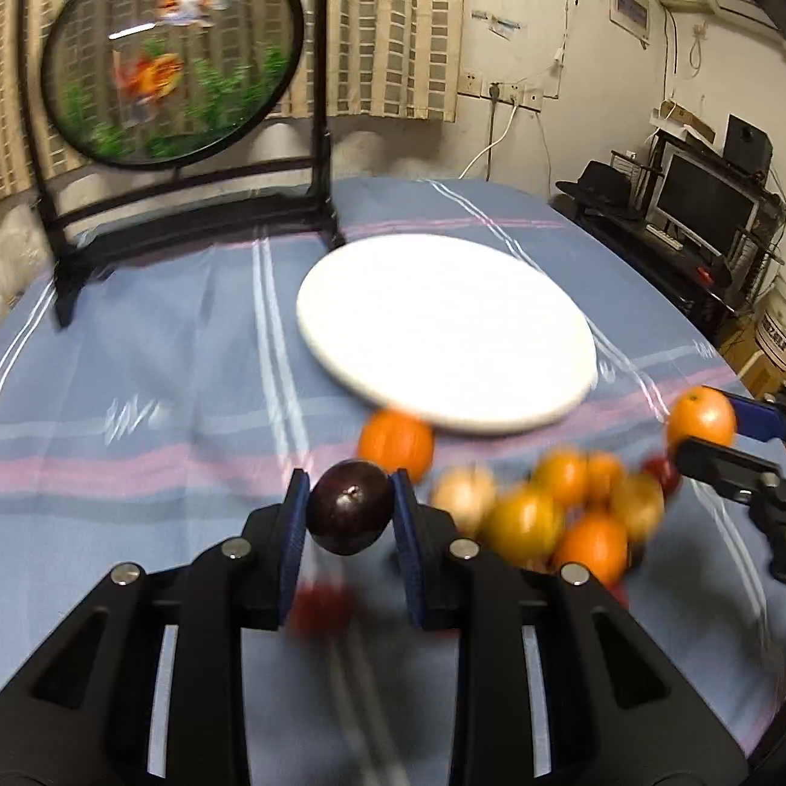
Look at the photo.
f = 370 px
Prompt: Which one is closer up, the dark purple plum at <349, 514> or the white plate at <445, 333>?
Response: The closer one is the dark purple plum.

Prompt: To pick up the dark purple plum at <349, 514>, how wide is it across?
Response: 2.5 centimetres

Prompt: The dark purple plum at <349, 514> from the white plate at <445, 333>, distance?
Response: Close to 23.7 centimetres.

